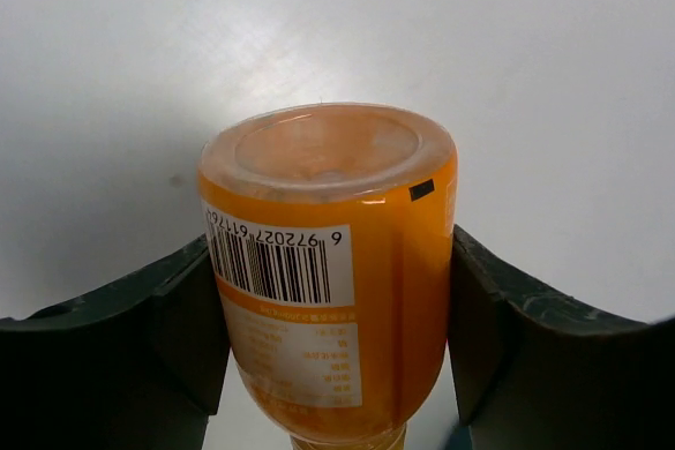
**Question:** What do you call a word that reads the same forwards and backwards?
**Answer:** It's called a palindrome.

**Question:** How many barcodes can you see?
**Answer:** I can see one barcode.

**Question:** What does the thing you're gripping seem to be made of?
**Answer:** It seems to be made of plastic.

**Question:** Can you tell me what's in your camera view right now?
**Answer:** I see an upside-down bottle with an orange label held between two dark gripper fingers, against a plain greyish background.

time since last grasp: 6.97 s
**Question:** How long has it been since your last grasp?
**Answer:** 6.97 seconds

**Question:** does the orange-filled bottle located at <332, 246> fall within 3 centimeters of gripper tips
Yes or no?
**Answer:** no

